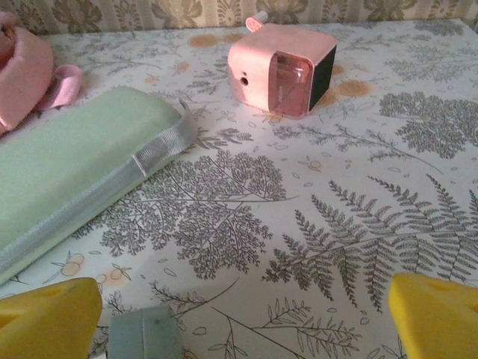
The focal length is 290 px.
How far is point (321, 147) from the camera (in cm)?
23.9
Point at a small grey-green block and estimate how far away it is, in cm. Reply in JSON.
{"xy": [146, 332], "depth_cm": 12.4}
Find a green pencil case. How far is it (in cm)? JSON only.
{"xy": [75, 165], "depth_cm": 17.7}
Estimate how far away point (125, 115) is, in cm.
20.5
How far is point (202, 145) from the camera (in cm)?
24.8
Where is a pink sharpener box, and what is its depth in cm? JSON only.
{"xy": [281, 69], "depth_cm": 23.3}
